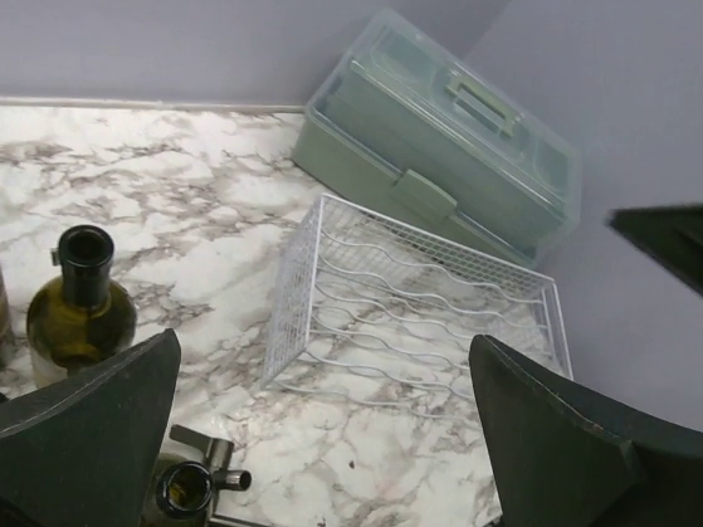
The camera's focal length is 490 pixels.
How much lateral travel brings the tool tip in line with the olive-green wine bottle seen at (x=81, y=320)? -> Left: 17.5 centimeters
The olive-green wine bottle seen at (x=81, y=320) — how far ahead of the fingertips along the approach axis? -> 11.4 centimeters
